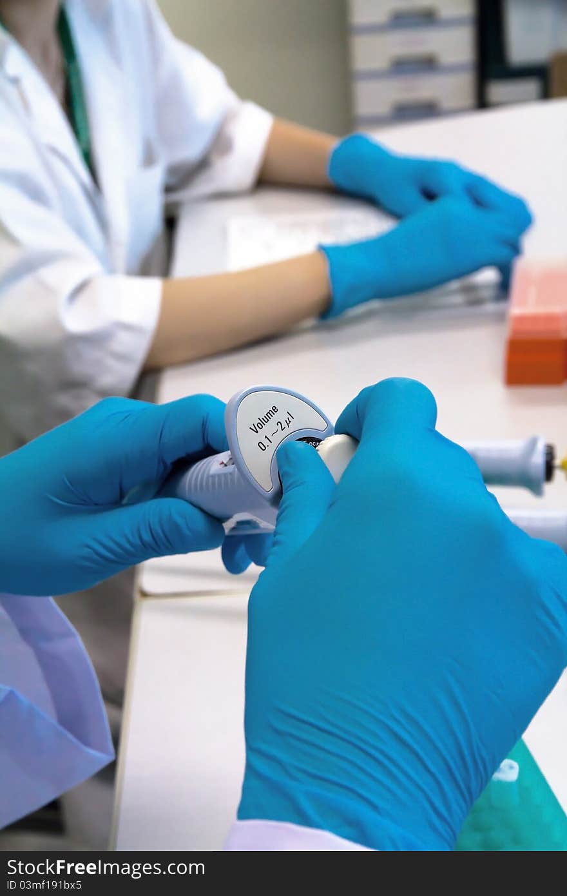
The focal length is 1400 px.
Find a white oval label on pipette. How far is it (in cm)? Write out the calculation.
Location: (270, 428)
Opposite edges: (242, 459), (298, 396)
Apparent span = √((298 - 242)² + (459 - 396)²) = 84 px
True span ≈ 4.3 cm
Depth = focal length · true span / apparent span = 1400 · 4.3 / 84 = 71.7 cm
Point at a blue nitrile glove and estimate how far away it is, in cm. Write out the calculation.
Location: (413, 180)
Opposite edges: (328, 160), (528, 209)
Apparent span = √((528 - 328)² + (209 - 160)²) = 206 px
True span ≈ 17.9 cm
Depth = focal length · true span / apparent span = 1400 · 17.9 / 206 = 121.7 cm
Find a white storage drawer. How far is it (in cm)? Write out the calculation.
Location: (412, 95)
Opposite edges: (354, 102), (474, 89)
Apparent span = √((474 - 354)² + (102 - 89)²) = 121 px
True span ≈ 18.5 cm
Depth = focal length · true span / apparent span = 1400 · 18.5 / 121 = 214.0 cm
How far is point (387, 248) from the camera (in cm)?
109.3
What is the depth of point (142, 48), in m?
1.268
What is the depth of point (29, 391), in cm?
104.6
